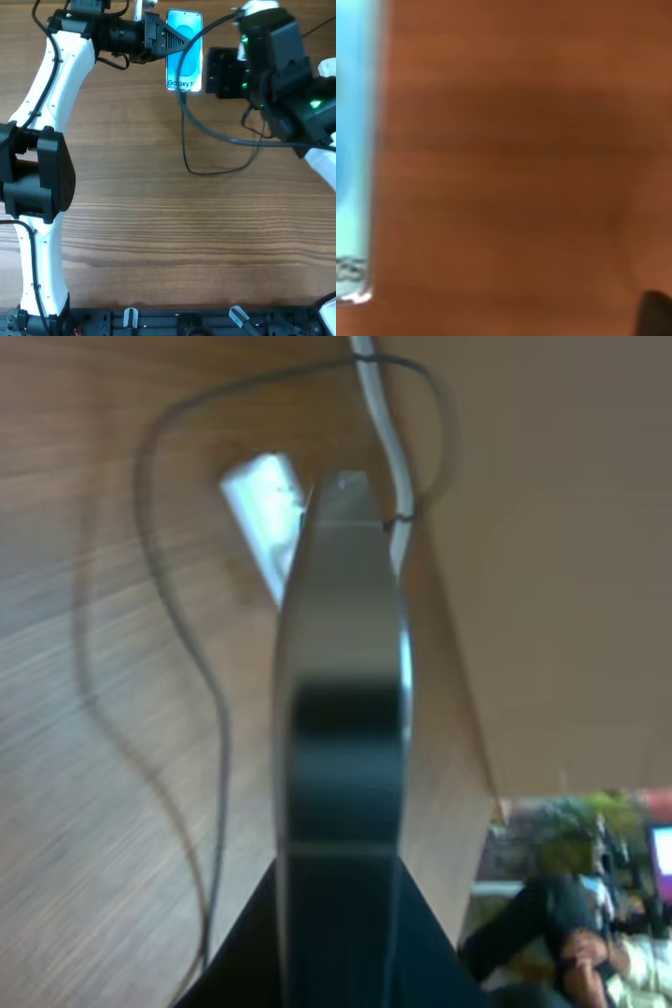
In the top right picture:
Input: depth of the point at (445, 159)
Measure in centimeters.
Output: 41.0
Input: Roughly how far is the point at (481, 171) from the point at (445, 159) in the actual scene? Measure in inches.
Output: 1.1
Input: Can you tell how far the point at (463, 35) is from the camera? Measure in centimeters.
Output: 43.8
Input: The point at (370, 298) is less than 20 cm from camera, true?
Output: No.
